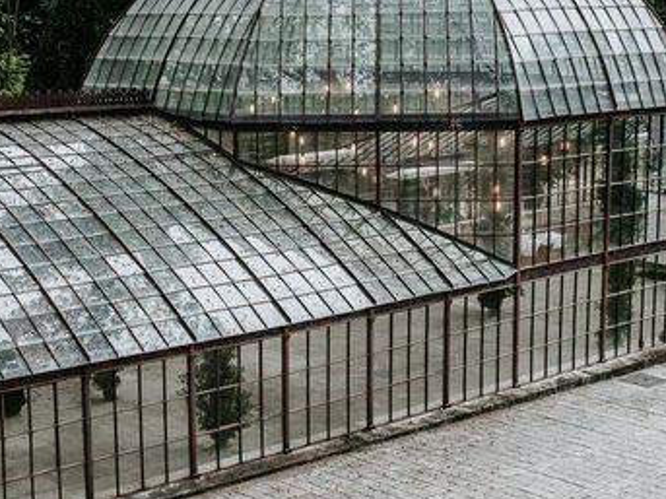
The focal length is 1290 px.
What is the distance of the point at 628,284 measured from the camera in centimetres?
2659

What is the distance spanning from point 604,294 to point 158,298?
402 inches

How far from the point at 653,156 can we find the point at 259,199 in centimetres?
852

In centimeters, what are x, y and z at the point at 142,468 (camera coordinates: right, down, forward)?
(-284, 327, 1917)

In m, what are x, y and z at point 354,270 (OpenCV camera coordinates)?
(0.36, 0.36, 22.20)

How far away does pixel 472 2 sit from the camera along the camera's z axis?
961 inches

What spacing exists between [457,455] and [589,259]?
241 inches

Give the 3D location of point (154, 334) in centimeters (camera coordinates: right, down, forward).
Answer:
(-265, 127, 1905)

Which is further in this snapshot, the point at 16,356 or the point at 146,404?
the point at 146,404

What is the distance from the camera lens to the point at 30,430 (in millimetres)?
17318

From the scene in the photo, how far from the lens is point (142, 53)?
2646 cm

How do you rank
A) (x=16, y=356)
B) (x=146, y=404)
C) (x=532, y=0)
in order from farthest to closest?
(x=532, y=0) > (x=146, y=404) > (x=16, y=356)

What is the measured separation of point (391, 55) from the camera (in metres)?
24.2

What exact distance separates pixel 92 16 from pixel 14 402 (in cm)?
1485

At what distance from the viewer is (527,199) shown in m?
24.4

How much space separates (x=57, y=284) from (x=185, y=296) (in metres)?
2.05

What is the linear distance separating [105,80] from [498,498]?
12667mm

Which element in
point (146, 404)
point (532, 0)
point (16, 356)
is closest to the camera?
point (16, 356)

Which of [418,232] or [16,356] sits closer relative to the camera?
[16,356]

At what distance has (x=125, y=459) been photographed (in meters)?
20.1

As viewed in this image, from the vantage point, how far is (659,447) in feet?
71.8

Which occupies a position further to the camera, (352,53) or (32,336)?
(352,53)

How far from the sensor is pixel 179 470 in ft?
65.8
